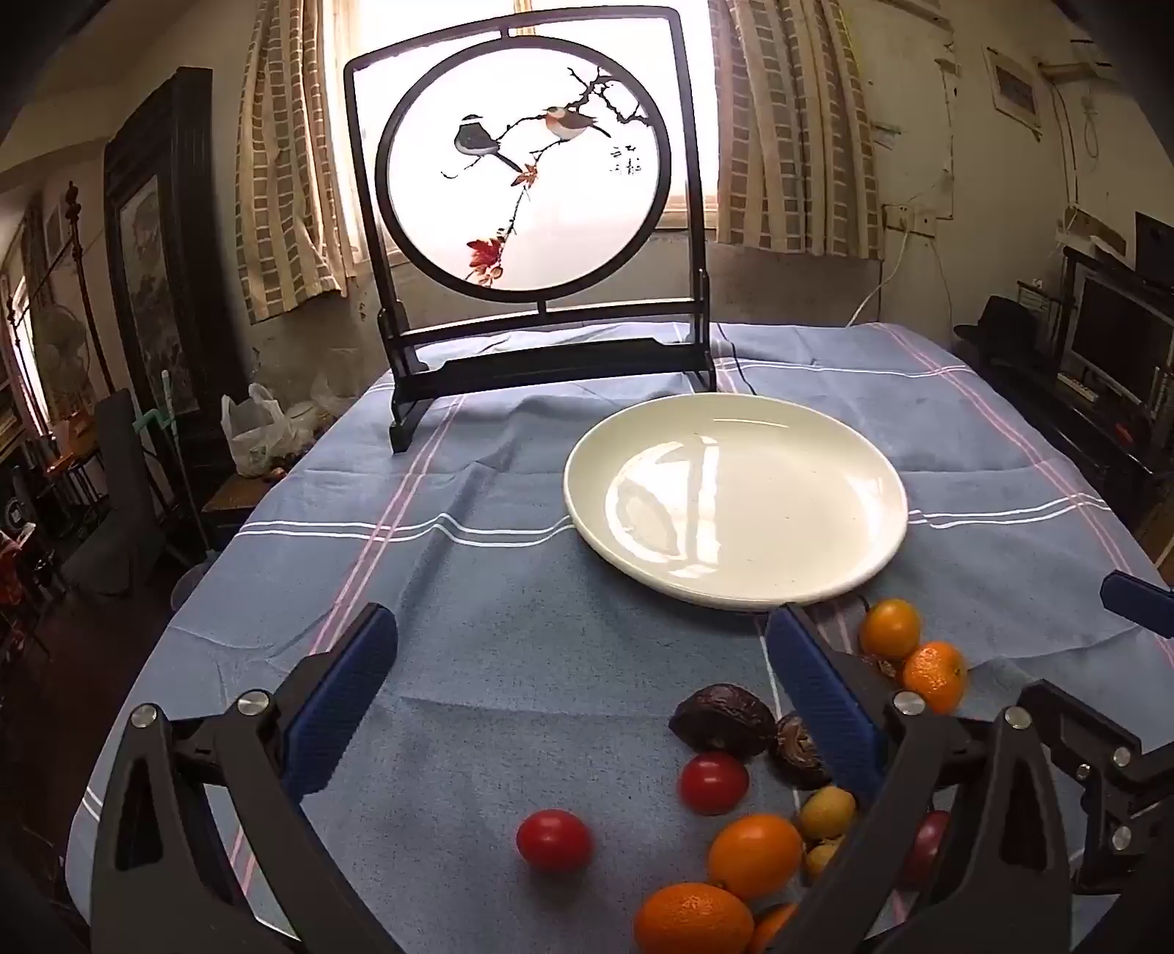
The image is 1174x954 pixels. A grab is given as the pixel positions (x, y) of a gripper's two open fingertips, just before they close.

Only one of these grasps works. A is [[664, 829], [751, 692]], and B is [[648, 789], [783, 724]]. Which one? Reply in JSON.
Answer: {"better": "A", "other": "blocked"}

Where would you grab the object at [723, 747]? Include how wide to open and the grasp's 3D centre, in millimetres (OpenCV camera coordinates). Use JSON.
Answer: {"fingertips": [[701, 682], [740, 834]], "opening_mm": 82, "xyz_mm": [64, 124, 170]}

